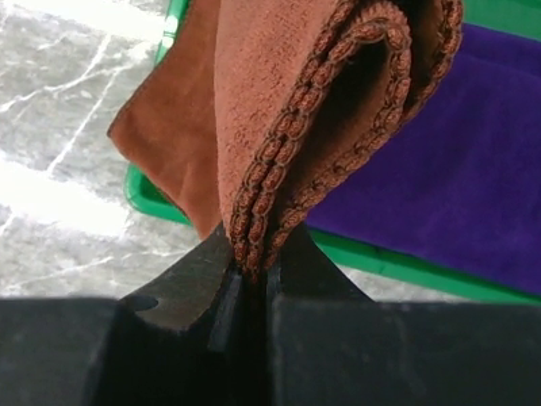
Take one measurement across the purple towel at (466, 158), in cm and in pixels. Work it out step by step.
Real size: about 16.9 cm
Edge pixels: (435, 262), (504, 36)
Apparent size = sqrt((504 - 435)^2 + (262 - 36)^2) = 236 px
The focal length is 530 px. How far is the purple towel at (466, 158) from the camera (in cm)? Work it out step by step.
Depth = focal length * real size / apparent size = 530 * 16.9 / 236 = 38.0 cm
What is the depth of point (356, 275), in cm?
43.4
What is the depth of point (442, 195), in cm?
37.5
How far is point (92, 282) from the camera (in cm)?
43.8
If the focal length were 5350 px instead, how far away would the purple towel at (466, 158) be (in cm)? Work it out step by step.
Depth = focal length * real size / apparent size = 5350 * 16.9 / 236 = 383.1 cm
